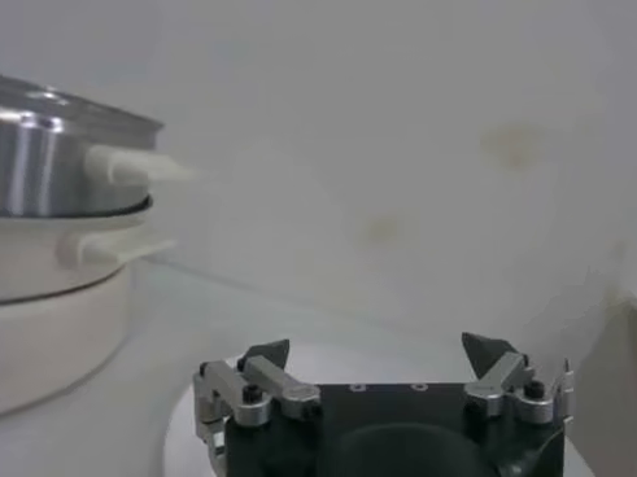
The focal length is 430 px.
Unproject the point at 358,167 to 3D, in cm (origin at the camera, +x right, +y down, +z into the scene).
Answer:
(6.0, -10.3, 62.8)

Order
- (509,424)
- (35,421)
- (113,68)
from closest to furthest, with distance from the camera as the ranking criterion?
(509,424), (35,421), (113,68)

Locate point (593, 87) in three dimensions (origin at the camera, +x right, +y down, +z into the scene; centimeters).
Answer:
(38.9, -21.4, 57.0)

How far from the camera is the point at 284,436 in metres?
0.139

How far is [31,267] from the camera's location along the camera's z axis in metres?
0.296

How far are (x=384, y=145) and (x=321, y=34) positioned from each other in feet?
0.598

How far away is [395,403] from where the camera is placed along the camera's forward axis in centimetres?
15.2

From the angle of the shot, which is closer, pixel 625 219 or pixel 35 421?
pixel 35 421

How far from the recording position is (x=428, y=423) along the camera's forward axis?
14.0cm

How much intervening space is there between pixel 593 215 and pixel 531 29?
28.3 centimetres

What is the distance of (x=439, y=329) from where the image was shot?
65.6cm

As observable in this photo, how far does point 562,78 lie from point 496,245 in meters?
0.254

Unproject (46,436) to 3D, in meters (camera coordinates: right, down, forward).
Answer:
(-0.189, 0.138, 0.311)

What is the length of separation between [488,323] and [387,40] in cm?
44.7

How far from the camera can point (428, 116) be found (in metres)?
0.603

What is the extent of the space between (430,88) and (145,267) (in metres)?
0.490

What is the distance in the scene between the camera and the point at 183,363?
0.436m

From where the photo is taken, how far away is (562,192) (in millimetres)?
599

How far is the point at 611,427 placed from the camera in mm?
650

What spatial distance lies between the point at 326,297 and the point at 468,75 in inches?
15.18

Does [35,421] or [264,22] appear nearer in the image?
[35,421]

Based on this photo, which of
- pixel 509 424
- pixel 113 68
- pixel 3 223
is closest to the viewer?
pixel 509 424

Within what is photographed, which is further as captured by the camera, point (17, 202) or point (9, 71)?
point (9, 71)
